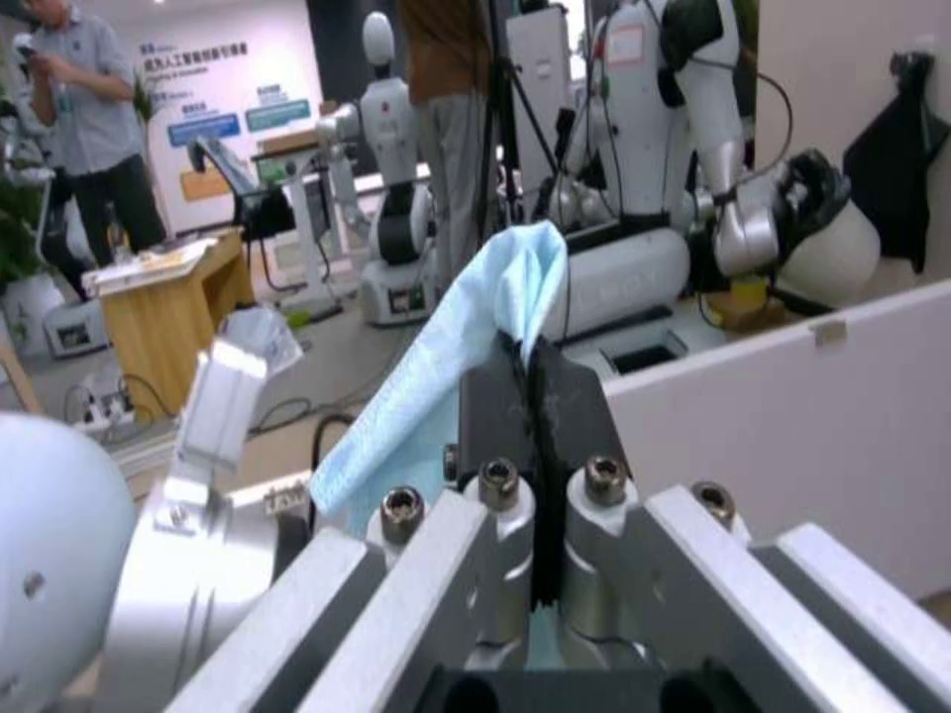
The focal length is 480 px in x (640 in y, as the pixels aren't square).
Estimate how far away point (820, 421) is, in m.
0.655
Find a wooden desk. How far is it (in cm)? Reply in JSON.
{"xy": [173, 298], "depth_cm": 171.3}
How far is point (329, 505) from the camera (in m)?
0.143
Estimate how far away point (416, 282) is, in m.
2.156
